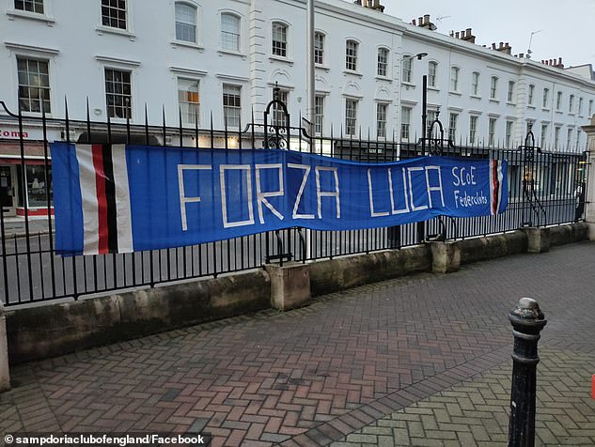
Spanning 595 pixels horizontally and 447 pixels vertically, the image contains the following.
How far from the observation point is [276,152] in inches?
243

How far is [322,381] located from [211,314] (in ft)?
6.85

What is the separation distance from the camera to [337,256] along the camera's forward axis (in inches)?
288

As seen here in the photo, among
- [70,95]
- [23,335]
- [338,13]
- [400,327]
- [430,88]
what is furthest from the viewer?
[430,88]

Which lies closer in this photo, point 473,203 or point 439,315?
point 439,315

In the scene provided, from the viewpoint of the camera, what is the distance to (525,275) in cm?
838

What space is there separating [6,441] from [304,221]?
436cm

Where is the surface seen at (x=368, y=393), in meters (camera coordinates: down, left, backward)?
(1.51, -0.64, -3.84)

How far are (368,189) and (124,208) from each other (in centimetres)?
411

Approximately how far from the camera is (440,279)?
316 inches

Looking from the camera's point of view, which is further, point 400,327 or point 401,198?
point 401,198

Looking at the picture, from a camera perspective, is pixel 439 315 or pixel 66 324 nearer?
pixel 66 324

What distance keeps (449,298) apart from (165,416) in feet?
16.0

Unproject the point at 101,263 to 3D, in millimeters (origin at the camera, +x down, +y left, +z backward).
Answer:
(973, 4761, -10492)

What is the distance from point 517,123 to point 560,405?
37.2m

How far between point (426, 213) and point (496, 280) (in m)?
1.77

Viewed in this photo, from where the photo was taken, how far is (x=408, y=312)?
6.10 meters

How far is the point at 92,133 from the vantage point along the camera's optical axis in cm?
1703

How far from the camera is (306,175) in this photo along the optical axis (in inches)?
258

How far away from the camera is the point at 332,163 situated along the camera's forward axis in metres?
6.85

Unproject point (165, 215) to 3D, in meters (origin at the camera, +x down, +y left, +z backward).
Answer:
(-0.10, 1.60, -5.24)

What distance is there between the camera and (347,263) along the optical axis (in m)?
7.16

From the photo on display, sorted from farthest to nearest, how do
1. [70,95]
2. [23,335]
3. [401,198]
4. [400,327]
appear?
[70,95] → [401,198] → [400,327] → [23,335]
